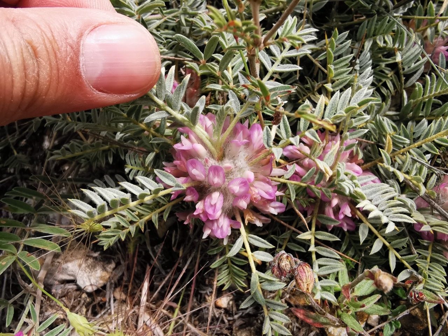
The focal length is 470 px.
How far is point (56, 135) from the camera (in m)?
0.153
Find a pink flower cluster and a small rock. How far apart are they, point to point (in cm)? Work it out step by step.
Pink flower cluster: at (225, 177), depth ≈ 11.0 cm
Small rock: at (79, 268), depth ≈ 13.6 cm
Difference in the image plane ≈ 5.0 cm
Depth difference = 13.6 - 11.0 = 2.6 cm
Distance = √(difference in the image plane² + depth difference²) = √(5.0² + 2.6²) = 5.6 cm
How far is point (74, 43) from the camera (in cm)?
10.2
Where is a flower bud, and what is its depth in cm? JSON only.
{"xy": [304, 277], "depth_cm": 10.3}
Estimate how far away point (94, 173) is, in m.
0.143
